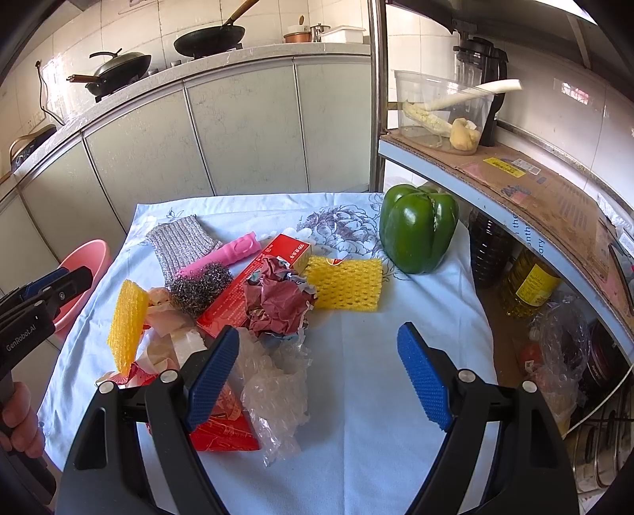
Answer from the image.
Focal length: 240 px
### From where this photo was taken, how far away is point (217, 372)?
8.4 cm

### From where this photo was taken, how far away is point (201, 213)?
35.1 cm

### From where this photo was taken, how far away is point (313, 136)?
90.9 cm

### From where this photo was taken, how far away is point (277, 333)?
18.6 cm

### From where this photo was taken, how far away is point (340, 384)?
17.6 cm

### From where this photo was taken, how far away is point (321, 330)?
21.2 cm

